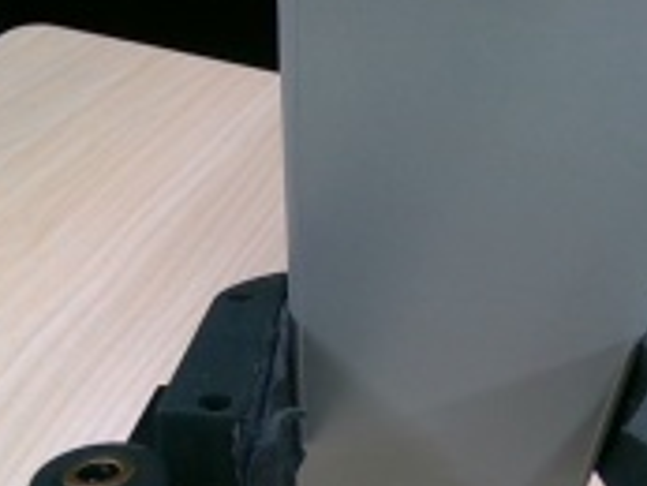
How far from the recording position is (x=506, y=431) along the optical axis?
0.10 m

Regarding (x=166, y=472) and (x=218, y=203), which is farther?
(x=218, y=203)

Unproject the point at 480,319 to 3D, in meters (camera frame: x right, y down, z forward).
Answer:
(0.018, 0.009, 0.089)

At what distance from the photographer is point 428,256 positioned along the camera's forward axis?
8.6 centimetres

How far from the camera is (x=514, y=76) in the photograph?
7.5 cm

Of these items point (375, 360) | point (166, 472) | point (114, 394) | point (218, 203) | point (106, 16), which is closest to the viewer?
point (166, 472)

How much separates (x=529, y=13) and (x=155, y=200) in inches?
16.65

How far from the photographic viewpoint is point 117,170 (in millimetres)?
505

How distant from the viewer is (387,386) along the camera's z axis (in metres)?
0.10

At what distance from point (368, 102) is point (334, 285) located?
0.070 feet

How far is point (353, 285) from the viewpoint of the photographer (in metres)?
0.09

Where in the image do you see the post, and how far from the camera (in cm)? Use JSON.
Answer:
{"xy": [506, 192], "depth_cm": 8.1}

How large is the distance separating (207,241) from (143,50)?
24.2 cm

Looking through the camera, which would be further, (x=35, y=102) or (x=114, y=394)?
(x=35, y=102)

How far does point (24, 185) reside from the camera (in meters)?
0.49

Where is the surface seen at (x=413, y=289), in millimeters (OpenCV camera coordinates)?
(10, 5, 89)

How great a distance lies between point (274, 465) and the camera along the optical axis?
0.09 metres
